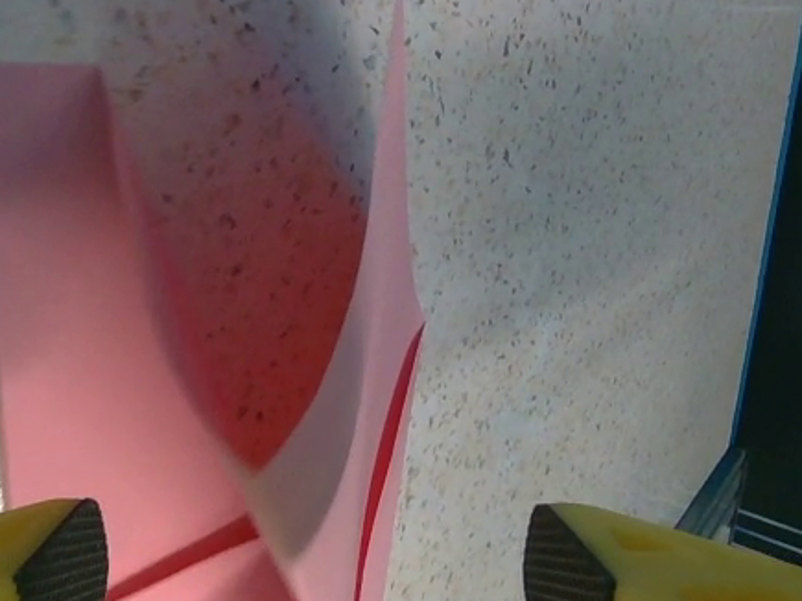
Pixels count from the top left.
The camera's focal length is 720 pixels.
Operator: Along the gripper's pointing direction, how far is the fingertip plane from the paper seen at (104,388)?
a: 0.07 m
b: 0.04 m
Robot: b: 0.04 m
Operator: Lateral shift needed to align the end effector with the paper seen at (104,388)?
a: left: 0.04 m
b: right: 0.04 m
Robot: a: left: 0.04 m
